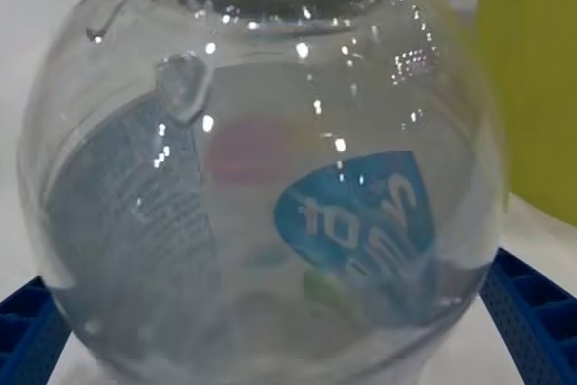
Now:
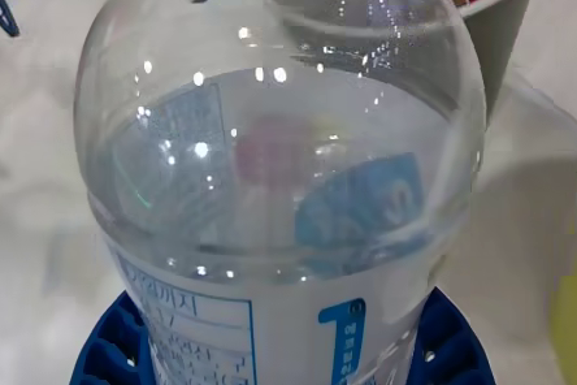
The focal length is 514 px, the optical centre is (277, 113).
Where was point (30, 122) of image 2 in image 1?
out of view
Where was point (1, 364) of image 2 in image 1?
out of view
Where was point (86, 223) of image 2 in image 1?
out of view
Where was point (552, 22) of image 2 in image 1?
out of view
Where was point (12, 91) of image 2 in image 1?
out of view
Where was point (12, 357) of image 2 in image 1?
out of view
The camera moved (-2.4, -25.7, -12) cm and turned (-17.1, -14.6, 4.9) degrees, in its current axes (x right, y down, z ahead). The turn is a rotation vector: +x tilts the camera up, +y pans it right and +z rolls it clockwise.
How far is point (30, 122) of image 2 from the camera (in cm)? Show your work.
Same point in image 1: out of view, so can't triangulate
Depth ≈ 64.1 cm
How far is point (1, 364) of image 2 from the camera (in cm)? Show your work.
Same point in image 1: out of view, so can't triangulate
Depth ≈ 47.5 cm
